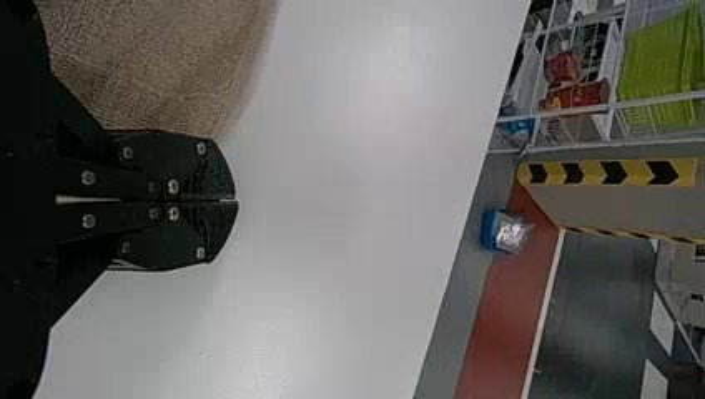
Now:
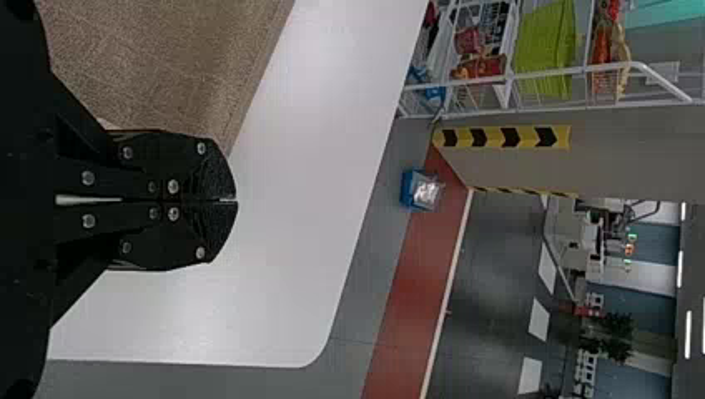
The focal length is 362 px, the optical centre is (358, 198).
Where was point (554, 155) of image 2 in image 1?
[674, 193]
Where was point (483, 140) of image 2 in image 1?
[578, 176]
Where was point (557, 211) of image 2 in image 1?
[673, 258]
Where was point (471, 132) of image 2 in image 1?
[563, 167]
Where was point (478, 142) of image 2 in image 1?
[572, 178]
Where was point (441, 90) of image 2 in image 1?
[529, 122]
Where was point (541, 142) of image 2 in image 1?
[656, 178]
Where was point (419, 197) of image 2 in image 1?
[502, 239]
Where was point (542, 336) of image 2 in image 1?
out of view
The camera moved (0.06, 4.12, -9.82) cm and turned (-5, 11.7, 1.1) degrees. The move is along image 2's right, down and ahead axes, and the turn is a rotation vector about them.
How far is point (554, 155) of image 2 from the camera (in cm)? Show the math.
Same point in image 1: (674, 193)
Lens distortion: small
Corrected for the turn = (674, 193) rotated by (5, -11.7, -1.1) degrees = (563, 159)
Shift in x = 563 - 554 = 9 px, too small to triangulate
Depth by eye ≈ 211.1 cm
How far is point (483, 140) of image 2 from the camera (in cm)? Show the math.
Same point in image 1: (578, 176)
Lens distortion: small
Corrected for the turn = (578, 176) rotated by (5, -11.7, -1.1) degrees = (488, 144)
Shift in x = 488 - 483 = 5 px, too small to triangulate
Depth by eye ≈ 222.2 cm
